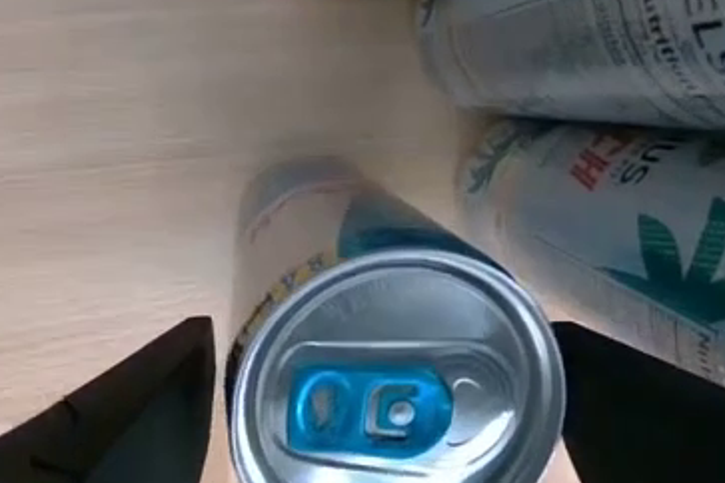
Q: How far left or right should I steer the arm to line up with the blue pull-tab at (366, 410)?
A: My estimate is 6 millimetres left.
Q: how far to the can at (396, 370) from the fingertips
A: I estimate 15 millimetres.
